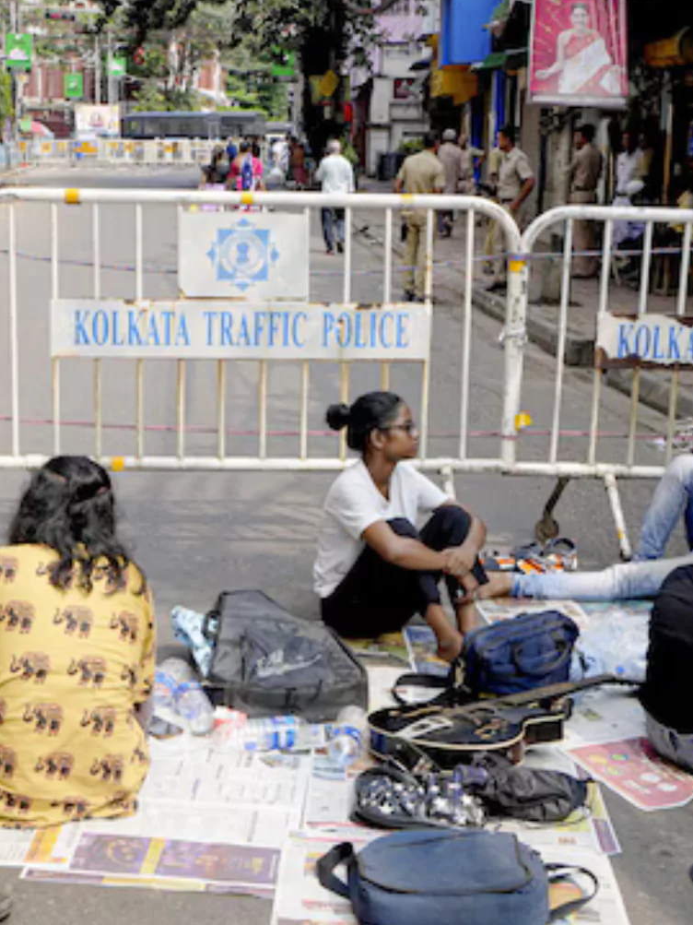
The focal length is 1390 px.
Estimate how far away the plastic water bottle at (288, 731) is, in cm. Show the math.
Endpoints: (241, 734), (325, 734)
True size ≈ 27.0 cm
Apparent size = 325 - 241 = 84 px
Distance from the camera = focal length × true size / apparent size = 1390 × 27.0 / 84 = 446.8 cm
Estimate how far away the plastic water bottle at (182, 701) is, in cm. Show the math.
Endpoints: (181, 658), (181, 733)
True size ≈ 24.4 cm
Apparent size = 733 - 658 = 75 px
Distance from the camera = focal length × true size / apparent size = 1390 × 24.4 / 75 = 452.2 cm
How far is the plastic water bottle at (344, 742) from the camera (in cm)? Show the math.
Endpoints: (345, 706), (345, 779)
True size ≈ 22.6 cm
Apparent size = 779 - 706 = 73 px
Distance from the camera = focal length × true size / apparent size = 1390 × 22.6 / 73 = 430.3 cm
